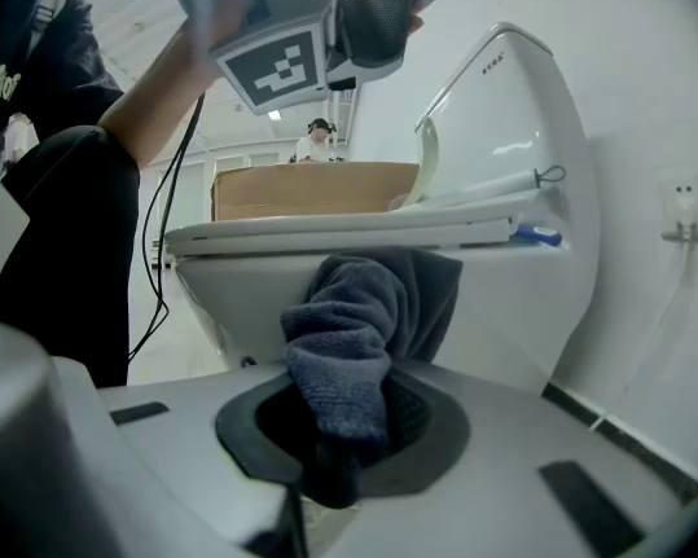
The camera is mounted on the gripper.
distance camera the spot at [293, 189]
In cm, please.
That's 50.7 cm.

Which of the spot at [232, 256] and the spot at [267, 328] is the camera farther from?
That would be the spot at [267, 328].

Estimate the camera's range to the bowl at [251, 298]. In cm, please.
It's about 12.4 cm away.

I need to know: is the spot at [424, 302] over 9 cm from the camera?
yes

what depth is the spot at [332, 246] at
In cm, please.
About 12.2 cm from the camera.

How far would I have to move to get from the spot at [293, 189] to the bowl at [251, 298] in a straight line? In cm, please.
47.5 cm

